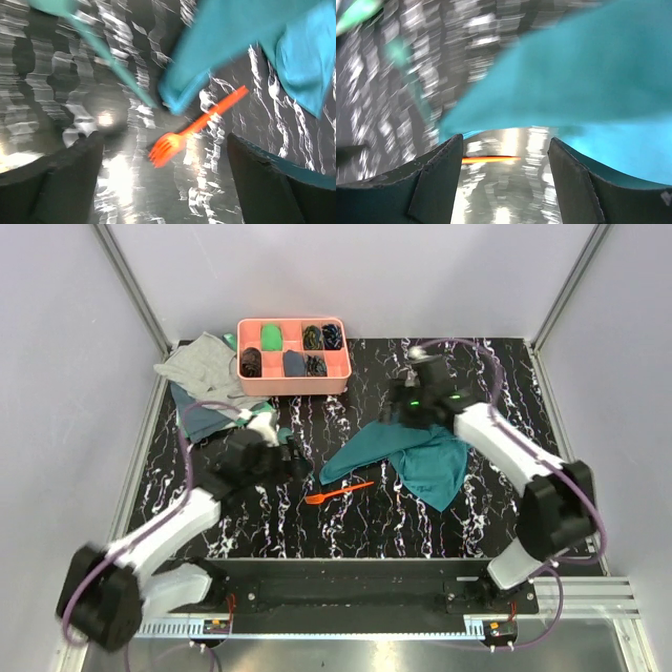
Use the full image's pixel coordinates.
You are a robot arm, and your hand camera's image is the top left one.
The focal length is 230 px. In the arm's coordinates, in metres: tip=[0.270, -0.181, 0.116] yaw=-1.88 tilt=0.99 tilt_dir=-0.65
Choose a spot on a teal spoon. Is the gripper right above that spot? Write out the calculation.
Teal spoon: pixel (96, 43)
Spot straight below the gripper: (120, 131)
Gap right in the image ≈ -0.028 m
Gap up in the image ≈ 0.092 m
Image right, in the arm's axes = (cos(yaw), sin(yaw)) = (cos(-1.88), sin(-1.88)) = (-0.304, -0.953)
Image up, in the arm's axes = (-sin(yaw), cos(yaw)) = (0.953, -0.304)
Move = gap right * image right + gap up * image up = -0.028 * (-0.304, -0.953) + 0.092 * (0.953, -0.304) = (0.096, -0.001) m
Target = tip + move = (0.270, -0.181) + (0.096, -0.001) = (0.366, -0.182) m
Length of the move = sqrt(0.096^2 + (-0.001)^2) = 0.096 m
Lined up (within 0.02 m)? 0.096 >= 0.02, so no
